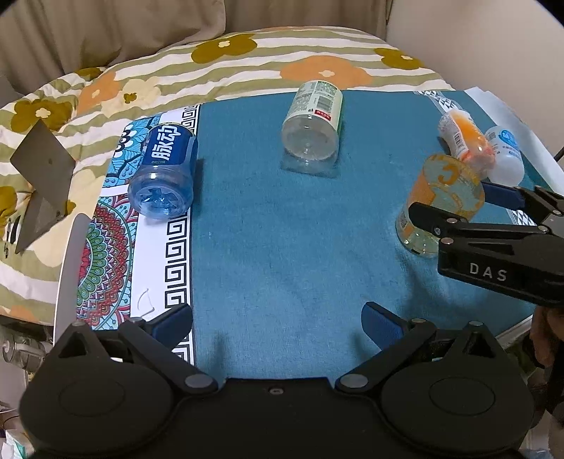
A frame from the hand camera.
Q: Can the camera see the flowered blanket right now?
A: yes
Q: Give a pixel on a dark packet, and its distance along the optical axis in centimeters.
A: I can't answer that: there isn't a dark packet in the photo.
